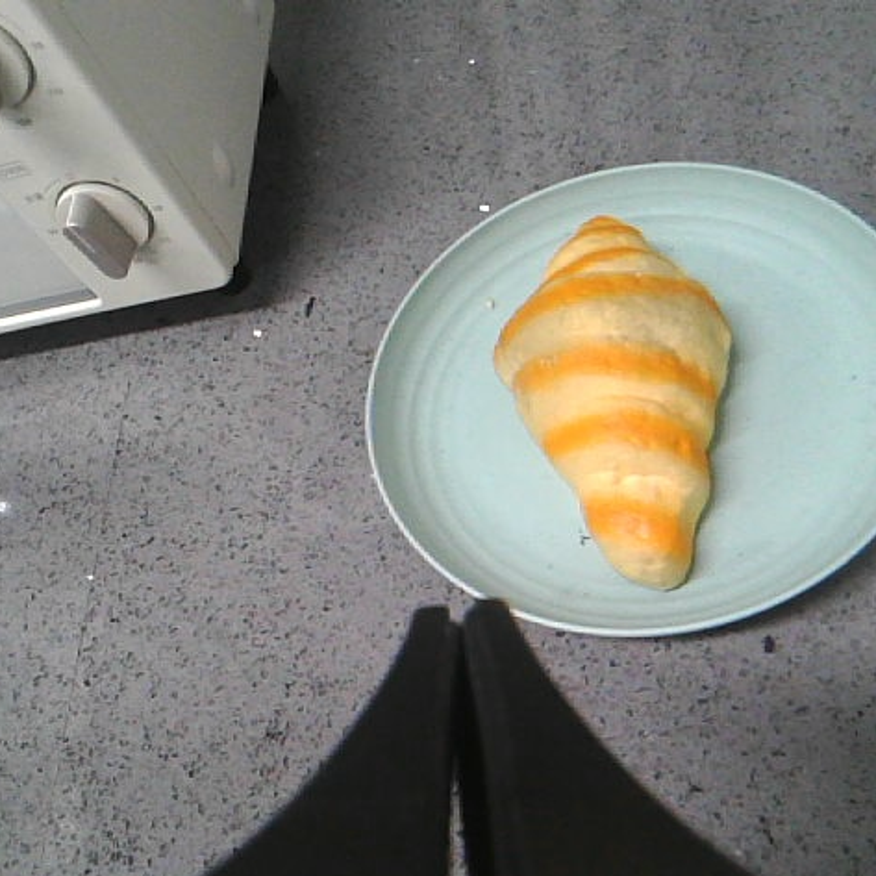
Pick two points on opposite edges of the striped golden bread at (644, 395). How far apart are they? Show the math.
True span ~ 7.4 cm
Edges: (547, 453), (729, 346)
Apparent span = sqrt((729 - 547)**2 + (453 - 346)**2) = 211 px
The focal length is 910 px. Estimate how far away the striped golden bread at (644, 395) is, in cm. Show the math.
Distance = focal length * true span / apparent span = 910 * 7.4 / 211 = 31.9 cm
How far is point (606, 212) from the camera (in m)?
0.38
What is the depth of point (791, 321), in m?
0.34
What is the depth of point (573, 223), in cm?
38.6
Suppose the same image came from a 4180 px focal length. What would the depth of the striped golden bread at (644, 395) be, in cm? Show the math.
Distance = focal length * true span / apparent span = 4180 * 7.4 / 211 = 146.6 cm
